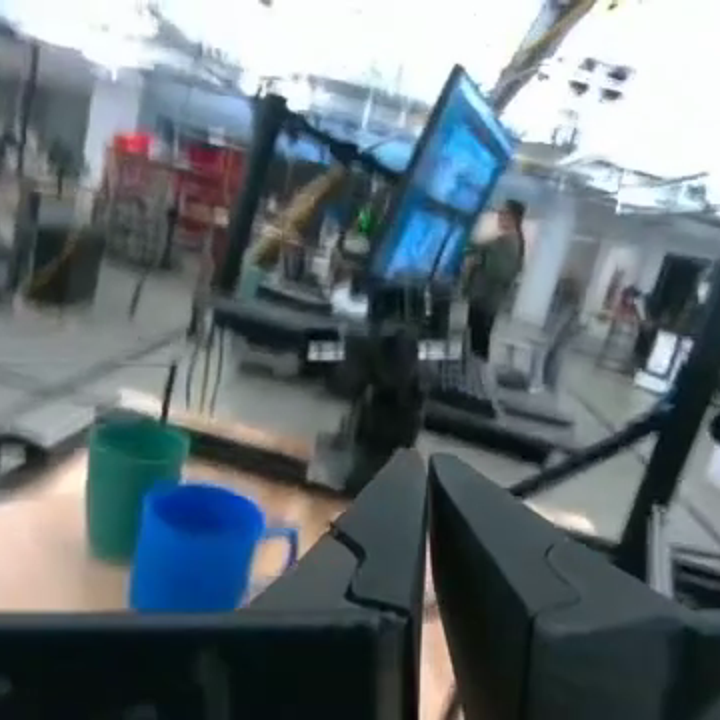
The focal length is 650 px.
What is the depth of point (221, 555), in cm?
44.4
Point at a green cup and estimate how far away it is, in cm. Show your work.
Pixel: (137, 457)
Opposite edges: (106, 559), (146, 417)
Size in the image = √((146 - 106)² + (559 - 417)²) = 148 px
True size ≈ 11.9 cm
Depth = focal length · true size / size in the image = 650 · 11.9 / 148 = 52.3 cm
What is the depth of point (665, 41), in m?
4.551
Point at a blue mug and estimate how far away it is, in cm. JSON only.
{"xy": [209, 547], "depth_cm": 44.1}
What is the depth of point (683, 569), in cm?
92.3
